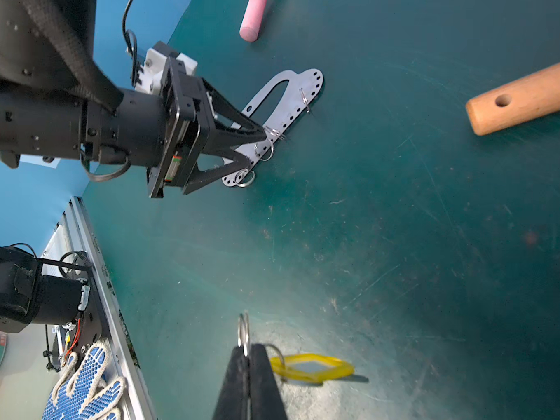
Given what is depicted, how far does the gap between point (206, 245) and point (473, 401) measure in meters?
0.236

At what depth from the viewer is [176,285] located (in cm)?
30.8

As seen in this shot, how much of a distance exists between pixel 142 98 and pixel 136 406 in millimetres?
287

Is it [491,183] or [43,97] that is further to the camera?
[491,183]

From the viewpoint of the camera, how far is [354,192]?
0.228m

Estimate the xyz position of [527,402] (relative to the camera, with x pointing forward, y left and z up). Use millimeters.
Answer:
(149, -114, -84)

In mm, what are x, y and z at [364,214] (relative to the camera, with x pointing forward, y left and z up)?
(218, -62, -2)

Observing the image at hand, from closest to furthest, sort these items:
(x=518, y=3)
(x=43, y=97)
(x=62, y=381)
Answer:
(x=43, y=97) → (x=518, y=3) → (x=62, y=381)

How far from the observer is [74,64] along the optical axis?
142 mm

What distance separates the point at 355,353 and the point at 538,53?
212mm

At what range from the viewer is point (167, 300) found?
30.8 cm

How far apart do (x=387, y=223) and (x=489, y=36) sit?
5.64 inches

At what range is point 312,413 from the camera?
194mm

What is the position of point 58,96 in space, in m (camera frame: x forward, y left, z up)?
(0.156, 0.139, 0.067)

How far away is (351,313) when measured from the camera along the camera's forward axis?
20.1 centimetres

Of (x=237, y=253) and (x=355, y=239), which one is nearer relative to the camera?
(x=355, y=239)

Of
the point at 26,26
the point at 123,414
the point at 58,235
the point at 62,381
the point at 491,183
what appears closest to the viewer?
the point at 26,26

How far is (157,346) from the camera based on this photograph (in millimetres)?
295

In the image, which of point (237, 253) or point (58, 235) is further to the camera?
point (58, 235)

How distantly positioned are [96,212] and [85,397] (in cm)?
30.7

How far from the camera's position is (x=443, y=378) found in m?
0.166

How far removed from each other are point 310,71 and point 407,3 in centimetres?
9.7

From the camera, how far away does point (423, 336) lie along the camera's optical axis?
0.579 feet
